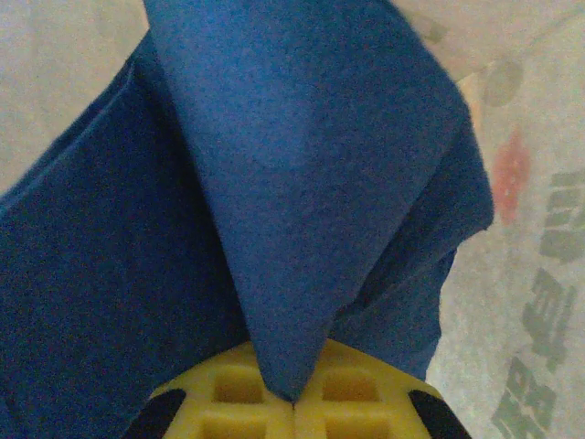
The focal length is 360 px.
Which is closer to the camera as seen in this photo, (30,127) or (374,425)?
(374,425)

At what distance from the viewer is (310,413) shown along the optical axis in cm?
5.7

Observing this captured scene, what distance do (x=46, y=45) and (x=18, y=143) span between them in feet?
0.280

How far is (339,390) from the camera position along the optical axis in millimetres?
72

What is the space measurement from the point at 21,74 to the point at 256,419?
35.5 cm

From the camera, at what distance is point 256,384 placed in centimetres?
7.0

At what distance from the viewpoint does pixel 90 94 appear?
11.22 inches

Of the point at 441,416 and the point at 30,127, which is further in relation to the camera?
the point at 30,127

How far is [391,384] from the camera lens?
0.215ft

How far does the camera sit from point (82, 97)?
28.7cm

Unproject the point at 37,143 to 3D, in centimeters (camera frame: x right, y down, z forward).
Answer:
(-22.0, -6.2, 30.0)

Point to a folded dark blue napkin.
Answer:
(273, 183)

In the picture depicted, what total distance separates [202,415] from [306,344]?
0.022m

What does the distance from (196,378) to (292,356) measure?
0.061 feet

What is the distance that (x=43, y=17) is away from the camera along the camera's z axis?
281mm

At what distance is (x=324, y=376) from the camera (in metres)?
0.070

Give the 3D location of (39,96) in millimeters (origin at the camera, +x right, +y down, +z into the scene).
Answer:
(-212, -99, 293)
